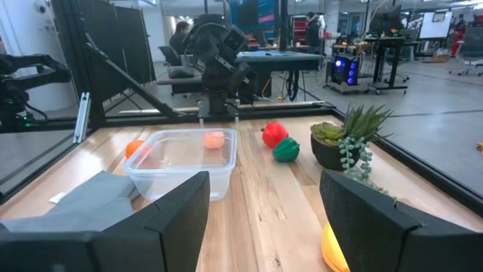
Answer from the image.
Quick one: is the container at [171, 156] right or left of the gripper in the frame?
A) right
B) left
B
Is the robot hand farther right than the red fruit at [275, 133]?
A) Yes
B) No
B
